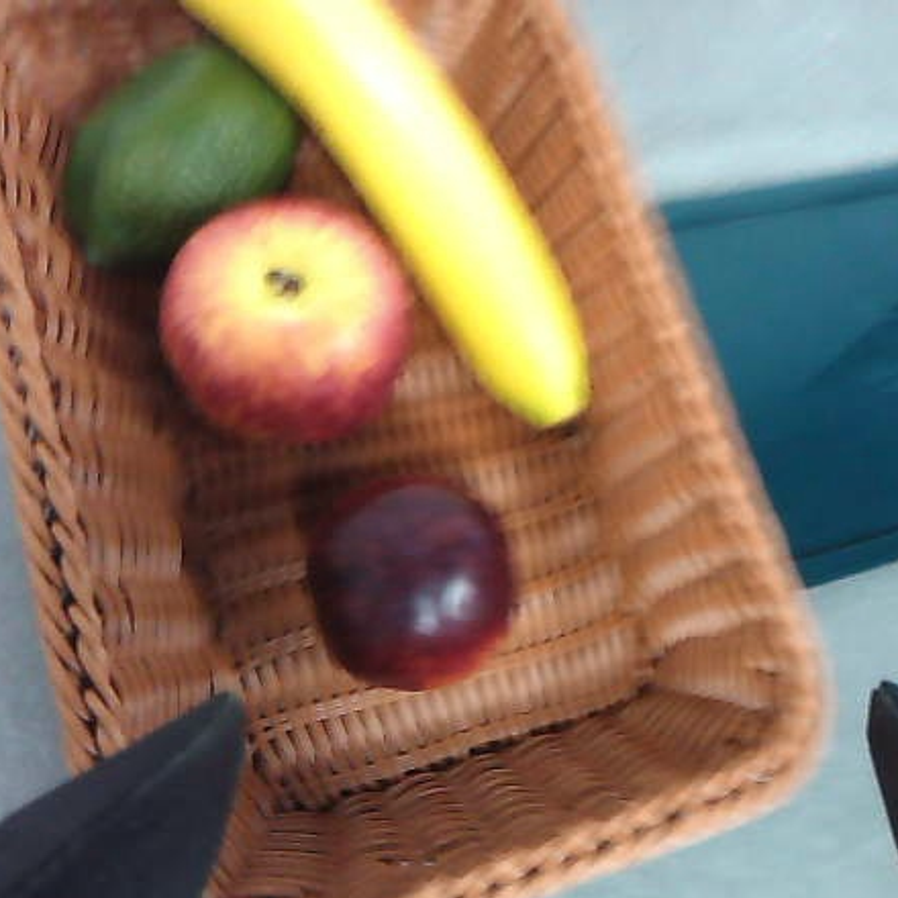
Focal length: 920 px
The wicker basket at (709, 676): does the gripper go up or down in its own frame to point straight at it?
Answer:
down
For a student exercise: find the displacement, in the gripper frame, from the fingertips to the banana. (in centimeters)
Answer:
left 4.6, up 5.9, forward 19.3
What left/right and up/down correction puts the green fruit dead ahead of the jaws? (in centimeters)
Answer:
left 11.2, up 7.1
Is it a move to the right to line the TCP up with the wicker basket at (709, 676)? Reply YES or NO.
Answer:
YES
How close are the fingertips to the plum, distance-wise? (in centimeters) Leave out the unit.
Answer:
12.7
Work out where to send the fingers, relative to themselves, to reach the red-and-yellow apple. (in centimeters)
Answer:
left 7.4, up 2.8, forward 14.3
